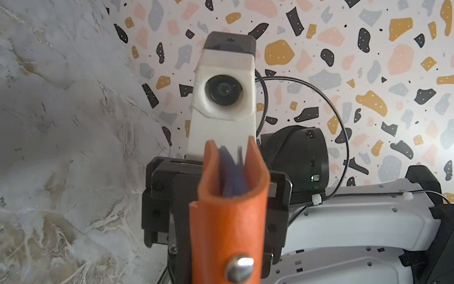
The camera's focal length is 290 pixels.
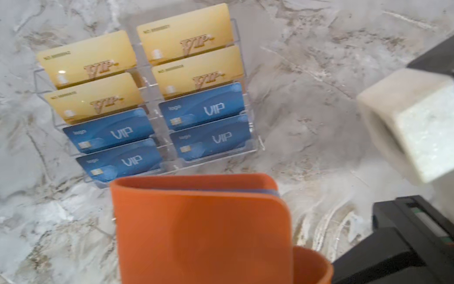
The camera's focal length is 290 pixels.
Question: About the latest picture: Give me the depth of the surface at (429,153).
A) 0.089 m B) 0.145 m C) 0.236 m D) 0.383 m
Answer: A

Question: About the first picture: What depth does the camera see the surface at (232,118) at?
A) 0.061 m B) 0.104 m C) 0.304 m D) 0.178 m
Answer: D

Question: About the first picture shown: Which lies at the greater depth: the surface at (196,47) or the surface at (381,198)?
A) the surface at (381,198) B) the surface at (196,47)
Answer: B

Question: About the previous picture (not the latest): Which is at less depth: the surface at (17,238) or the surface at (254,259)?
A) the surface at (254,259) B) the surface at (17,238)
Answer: A

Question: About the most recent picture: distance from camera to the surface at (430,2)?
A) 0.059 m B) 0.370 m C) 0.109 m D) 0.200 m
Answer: B

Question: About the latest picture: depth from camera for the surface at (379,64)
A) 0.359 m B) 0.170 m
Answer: A

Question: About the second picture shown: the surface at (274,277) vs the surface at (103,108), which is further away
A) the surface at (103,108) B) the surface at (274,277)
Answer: A

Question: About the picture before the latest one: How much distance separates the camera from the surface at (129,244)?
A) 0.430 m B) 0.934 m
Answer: A

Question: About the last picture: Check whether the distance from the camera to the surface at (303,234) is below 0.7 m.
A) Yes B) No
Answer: A

